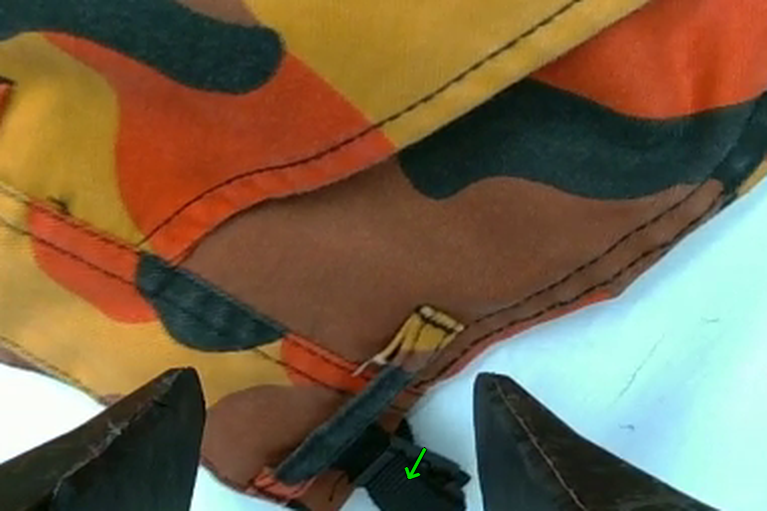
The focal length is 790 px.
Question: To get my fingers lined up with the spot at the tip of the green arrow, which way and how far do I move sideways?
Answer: Right by 1.6 centimetres.

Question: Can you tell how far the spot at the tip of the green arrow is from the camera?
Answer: 18.6 centimetres.

